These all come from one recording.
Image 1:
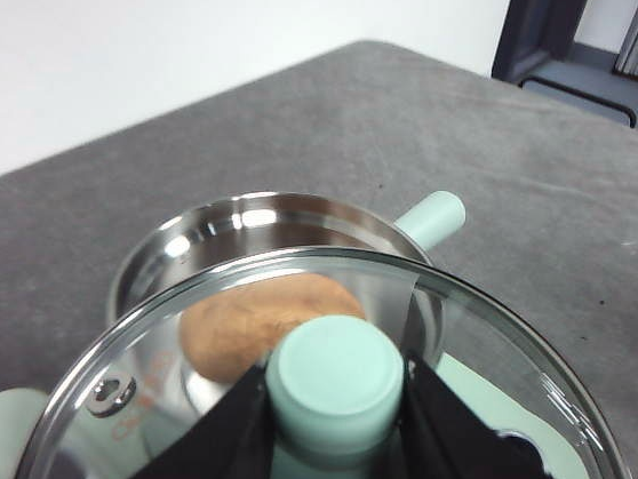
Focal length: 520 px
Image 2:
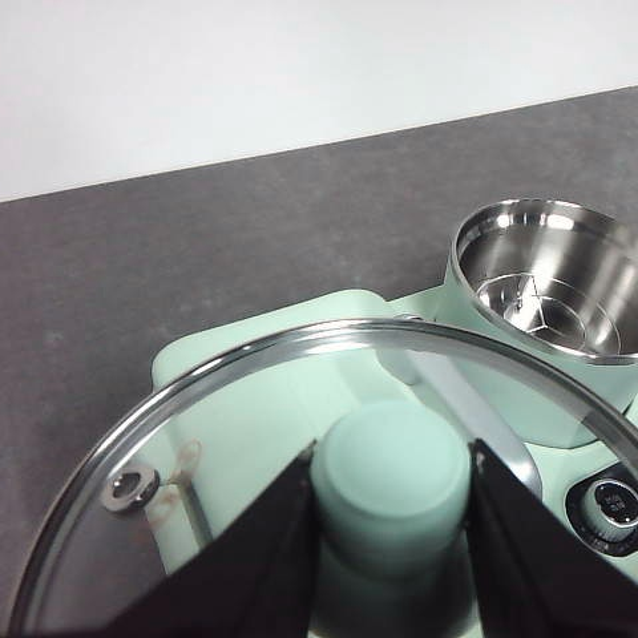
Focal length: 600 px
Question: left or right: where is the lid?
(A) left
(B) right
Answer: B

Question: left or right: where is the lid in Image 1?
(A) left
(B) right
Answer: A

